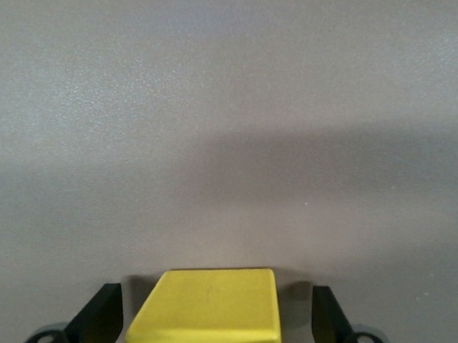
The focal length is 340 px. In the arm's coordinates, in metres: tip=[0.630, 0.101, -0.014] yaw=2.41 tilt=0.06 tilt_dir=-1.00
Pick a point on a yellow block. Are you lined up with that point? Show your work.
Yellow block: pixel (209, 324)
Going straight down, the gripper lands at: (220, 295)
Error right in the image ≈ 0.002 m
Error up in the image ≈ 0.017 m (measured in the arm's xy plane; from this camera angle, the point appears below the landing spot)
Image right, in the arm's axes = (cos(yaw), sin(yaw)) = (cos(2.41), sin(2.41)) = (-0.744, 0.668)
Image up, in the arm's axes = (-sin(yaw), cos(yaw)) = (-0.668, -0.744)
Move = error right × image right + error up × image up = 0.002 × (-0.744, 0.668) + 0.017 × (-0.668, -0.744) = (-0.013, -0.011) m
New position = tip + move = (0.630, 0.101) + (-0.013, -0.011) = (0.617, 0.090) m
Distance to move = √((-0.013)² + (-0.011)²) = 0.017 m
Lined up (within 0.02 m)? 0.017 < 0.02, so yes
